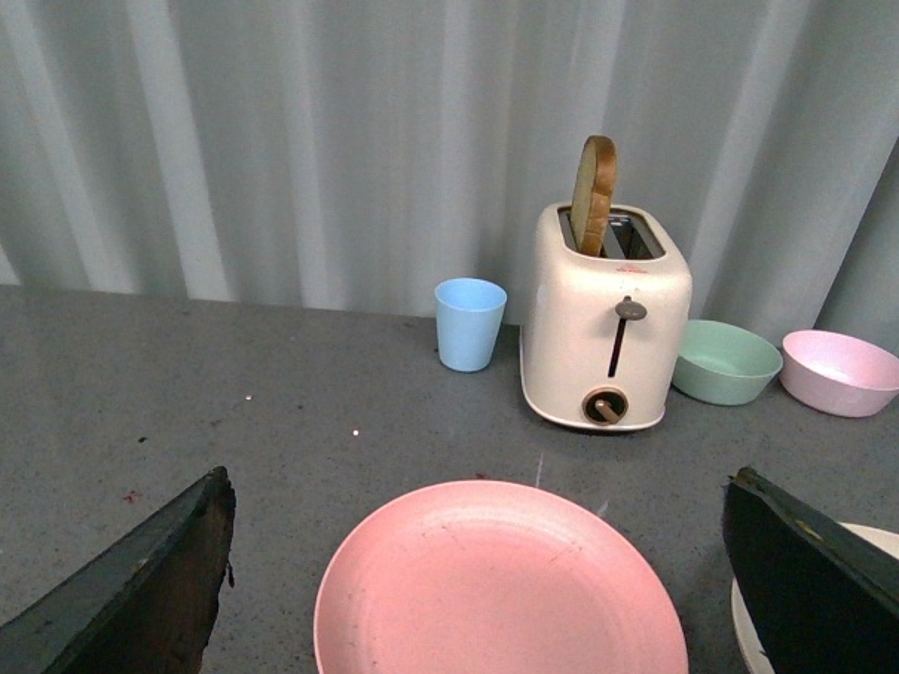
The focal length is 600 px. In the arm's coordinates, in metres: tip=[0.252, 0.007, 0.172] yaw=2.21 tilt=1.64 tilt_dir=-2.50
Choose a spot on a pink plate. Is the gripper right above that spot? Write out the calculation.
Pink plate: at (501, 601)
Where the gripper would land: below the picture
Offset right in the picture ~ 0.053 m
Offset up in the picture ~ 0.215 m
Picture right, in the arm's axes = (cos(yaw), sin(yaw)) = (cos(2.21), sin(2.21)) = (-0.597, 0.803)
Picture up, in the arm's axes = (-sin(yaw), cos(yaw)) = (-0.803, -0.597)
Move = offset right * picture right + offset up * picture up = 0.053 * (-0.597, 0.803) + 0.215 * (-0.803, -0.597) = (-0.204, -0.086) m
Goal = tip + move = (0.252, 0.007) + (-0.204, -0.086) = (0.048, -0.079) m
Distance to move = sqrt((-0.204)**2 + (-0.086)**2) = 0.221 m
Lined up (within 0.02 m)? 0.221 >= 0.02, so no
